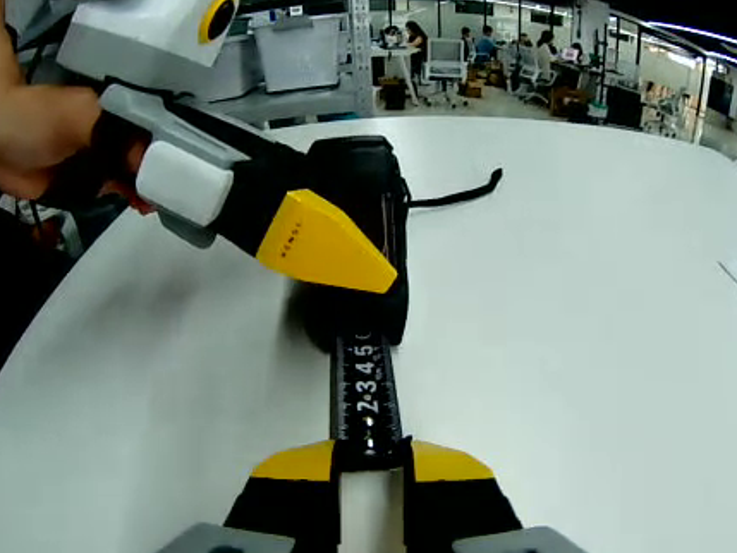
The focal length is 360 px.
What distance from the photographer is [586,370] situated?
0.146 meters

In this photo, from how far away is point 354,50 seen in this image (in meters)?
0.860

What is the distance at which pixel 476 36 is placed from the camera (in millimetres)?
4847

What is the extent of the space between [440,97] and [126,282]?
4505 millimetres

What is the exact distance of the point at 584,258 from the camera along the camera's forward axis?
0.217 meters

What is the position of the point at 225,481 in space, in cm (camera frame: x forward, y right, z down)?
(11.6, -5.5, 7.9)

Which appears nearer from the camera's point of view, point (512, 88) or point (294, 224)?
point (294, 224)

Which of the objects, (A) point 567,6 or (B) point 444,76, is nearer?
(B) point 444,76

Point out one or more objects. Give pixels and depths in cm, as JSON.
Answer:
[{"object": "case", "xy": [361, 170], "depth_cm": 14.2}]

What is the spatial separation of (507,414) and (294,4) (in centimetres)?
251.6

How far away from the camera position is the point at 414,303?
0.193m

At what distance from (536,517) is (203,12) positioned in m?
0.247

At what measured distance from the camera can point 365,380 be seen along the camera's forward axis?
0.139 metres

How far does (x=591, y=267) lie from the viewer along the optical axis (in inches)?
8.20

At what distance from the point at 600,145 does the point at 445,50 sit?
3.704 metres

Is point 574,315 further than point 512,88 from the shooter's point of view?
No

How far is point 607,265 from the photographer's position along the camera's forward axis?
20.9 centimetres

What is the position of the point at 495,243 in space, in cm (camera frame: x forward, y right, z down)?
(23.6, 8.6, -2.3)
